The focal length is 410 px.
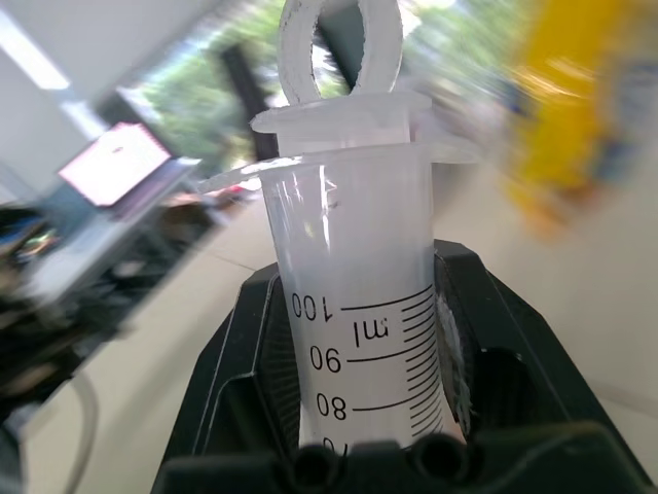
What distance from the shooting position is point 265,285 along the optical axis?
0.269 feet

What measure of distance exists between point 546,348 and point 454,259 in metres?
0.023

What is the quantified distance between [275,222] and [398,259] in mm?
25

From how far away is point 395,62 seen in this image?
7.7 centimetres

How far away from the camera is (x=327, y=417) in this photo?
8.4cm

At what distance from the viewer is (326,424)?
0.277 ft

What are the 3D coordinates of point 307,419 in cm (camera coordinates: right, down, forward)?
(-0.3, 3.7, 8.7)

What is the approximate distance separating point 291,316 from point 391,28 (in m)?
0.059

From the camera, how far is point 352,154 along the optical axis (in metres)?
0.071

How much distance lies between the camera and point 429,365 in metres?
0.083

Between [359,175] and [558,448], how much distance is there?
0.050 metres

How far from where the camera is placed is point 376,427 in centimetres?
8.3

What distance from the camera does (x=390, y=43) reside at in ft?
0.250

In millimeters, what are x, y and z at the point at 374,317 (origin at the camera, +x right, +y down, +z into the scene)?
(10, 13, 76)

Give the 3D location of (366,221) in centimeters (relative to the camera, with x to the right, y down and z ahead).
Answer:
(0.8, -0.4, 7.3)

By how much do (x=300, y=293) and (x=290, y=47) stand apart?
1.84 inches

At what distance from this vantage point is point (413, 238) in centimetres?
7.7
